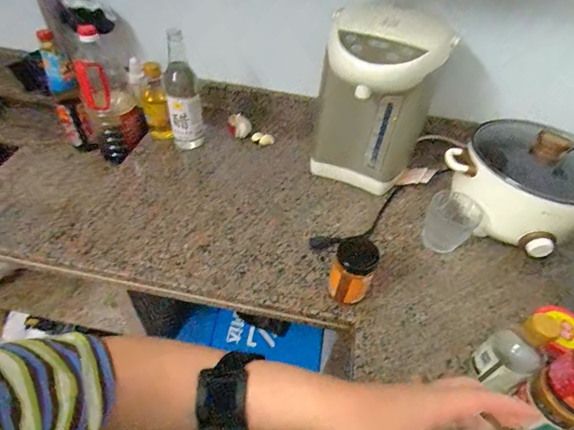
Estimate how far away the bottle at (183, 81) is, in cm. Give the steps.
Endpoints: (169, 28), (191, 149)
Physical span ≈ 24.1 cm
Span in pixels = √((191 - 169)² + (149 - 28)²) = 123 px
Focal length ≈ 360 px
Depth = focal length · physical span / span in pixels = 360 · 24.1 / 123 = 70.5 cm
